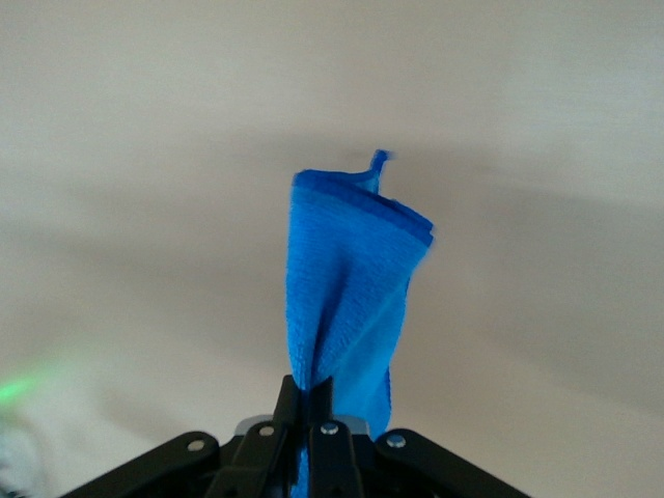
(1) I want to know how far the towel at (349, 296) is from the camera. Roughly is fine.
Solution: That's 15 centimeters.
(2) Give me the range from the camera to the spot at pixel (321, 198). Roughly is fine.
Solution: About 15 centimeters.
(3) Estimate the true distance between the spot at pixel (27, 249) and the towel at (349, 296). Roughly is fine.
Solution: That's roughly 68 centimeters.
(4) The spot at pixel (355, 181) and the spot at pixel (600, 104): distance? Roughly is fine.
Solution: Estimated: 24 centimeters.
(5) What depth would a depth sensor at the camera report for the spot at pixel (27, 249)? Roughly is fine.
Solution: That's 62 centimeters.
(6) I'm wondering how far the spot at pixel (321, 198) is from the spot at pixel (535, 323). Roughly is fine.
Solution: About 28 centimeters, straight-line.
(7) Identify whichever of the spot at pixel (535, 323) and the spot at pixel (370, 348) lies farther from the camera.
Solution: The spot at pixel (535, 323) is further.
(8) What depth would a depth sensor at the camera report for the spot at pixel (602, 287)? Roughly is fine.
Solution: Around 32 centimeters.
